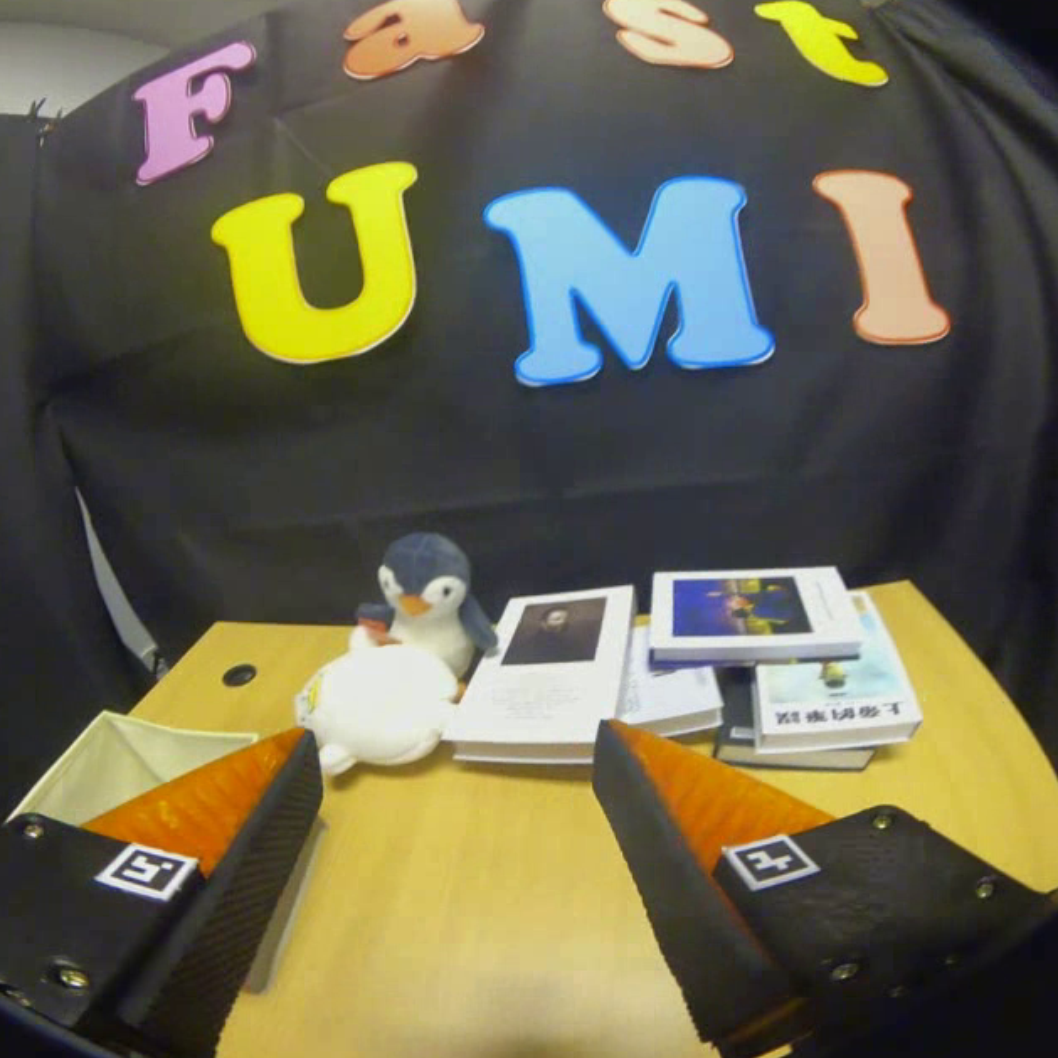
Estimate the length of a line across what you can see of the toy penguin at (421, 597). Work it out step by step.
Actual span ≈ 13.2 cm
Opposite edges: (380, 586), (488, 617)
Span in the image = sqrt((488 - 380)^2 + (617 - 586)^2) = 112 px
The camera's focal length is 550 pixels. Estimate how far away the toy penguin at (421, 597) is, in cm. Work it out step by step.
Depth = focal length * actual span / span in the image = 550 * 13.2 / 112 = 64.8 cm
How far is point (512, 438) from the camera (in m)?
0.748
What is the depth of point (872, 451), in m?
0.618
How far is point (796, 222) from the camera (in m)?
0.520
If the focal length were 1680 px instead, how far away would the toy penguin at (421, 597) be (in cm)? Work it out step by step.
Depth = focal length * actual span / span in the image = 1680 * 13.2 / 112 = 198.0 cm
